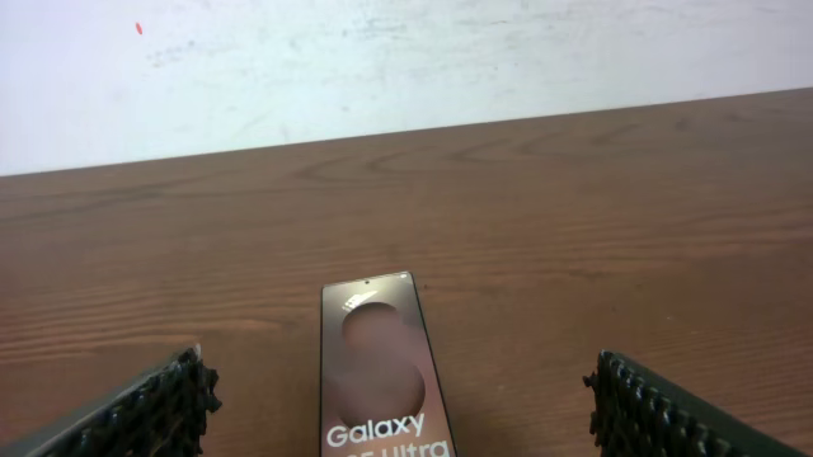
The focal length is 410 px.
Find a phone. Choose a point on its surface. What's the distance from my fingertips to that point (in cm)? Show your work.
Where the fingertips would meet: at (405, 375), depth ≈ 9.5 cm
Phone: at (382, 406), depth ≈ 25.0 cm
Ahead = object depth − fingertip depth = 25.0 − 9.5 = 15.5 cm
Right of the fingertips ≈ -1.5 cm
Down from the fingertips ≈ 7.4 cm
Straight-line distance = √(ahead² + right² + down²) = √(15.5² + (-1.5)² + 7.4²) = 17.2 cm
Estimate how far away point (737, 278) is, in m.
0.34
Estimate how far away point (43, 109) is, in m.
0.51
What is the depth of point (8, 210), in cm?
48.2
